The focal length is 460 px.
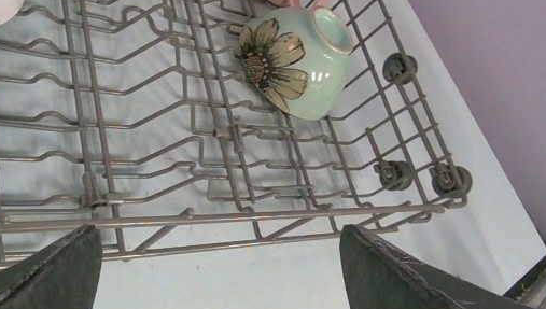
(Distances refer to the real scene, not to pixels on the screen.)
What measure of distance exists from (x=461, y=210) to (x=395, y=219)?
14.9 cm

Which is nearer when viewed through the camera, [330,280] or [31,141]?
[31,141]

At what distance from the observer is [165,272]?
11.97 inches

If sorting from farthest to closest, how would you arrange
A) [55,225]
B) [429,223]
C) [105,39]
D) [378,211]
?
[429,223] → [105,39] → [378,211] → [55,225]

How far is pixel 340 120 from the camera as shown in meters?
0.503

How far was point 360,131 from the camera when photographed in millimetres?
520

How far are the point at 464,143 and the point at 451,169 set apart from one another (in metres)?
0.293

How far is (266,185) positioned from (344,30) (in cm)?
16.8

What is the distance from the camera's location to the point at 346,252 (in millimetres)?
144

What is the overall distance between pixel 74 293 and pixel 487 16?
31.95 inches

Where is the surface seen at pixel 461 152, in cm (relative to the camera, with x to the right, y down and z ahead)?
(25.5, -0.2, 66.2)

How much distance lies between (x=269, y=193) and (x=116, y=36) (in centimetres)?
17.7

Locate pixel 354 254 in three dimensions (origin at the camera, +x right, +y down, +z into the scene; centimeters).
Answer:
(2.3, 2.9, 13.5)

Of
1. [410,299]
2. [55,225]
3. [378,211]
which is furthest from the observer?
[378,211]

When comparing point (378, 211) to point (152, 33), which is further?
point (152, 33)

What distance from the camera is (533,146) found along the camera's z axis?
2.511 feet

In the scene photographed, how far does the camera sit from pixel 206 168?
14.32 inches

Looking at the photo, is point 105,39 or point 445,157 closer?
point 105,39

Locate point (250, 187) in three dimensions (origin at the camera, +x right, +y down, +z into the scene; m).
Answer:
(-0.019, 0.027, 0.375)

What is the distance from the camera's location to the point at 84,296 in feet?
0.412

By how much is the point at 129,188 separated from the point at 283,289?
0.145 meters

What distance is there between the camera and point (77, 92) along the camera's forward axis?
0.316 metres

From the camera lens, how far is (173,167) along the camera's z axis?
32.4cm
